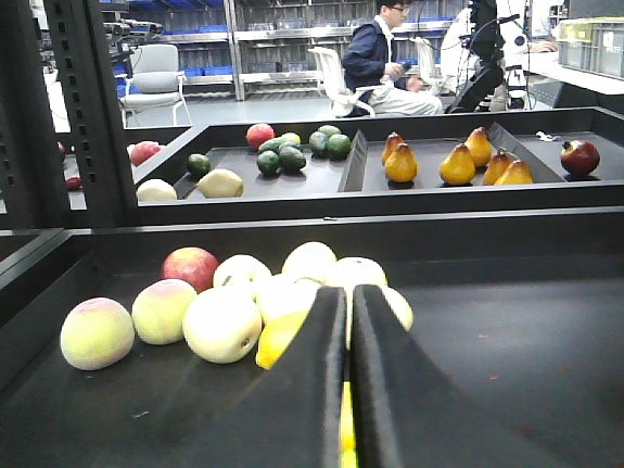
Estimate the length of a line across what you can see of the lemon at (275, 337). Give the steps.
True span ≈ 6.2 cm
Edge pixels: (258, 364), (291, 313)
Apparent span = √((291 − 258)² + (364 − 313)²) = 61 px
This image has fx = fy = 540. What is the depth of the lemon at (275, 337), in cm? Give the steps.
Distance from the camera = focal length × true span ÷ apparent span = 540 × 6.2 ÷ 61 = 54.9 cm
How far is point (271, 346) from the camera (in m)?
0.560
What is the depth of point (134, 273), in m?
0.849
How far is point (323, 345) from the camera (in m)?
0.089
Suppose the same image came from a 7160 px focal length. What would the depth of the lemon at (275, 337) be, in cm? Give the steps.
Distance from the camera = focal length × true span ÷ apparent span = 7160 × 6.2 ÷ 61 = 727.7 cm
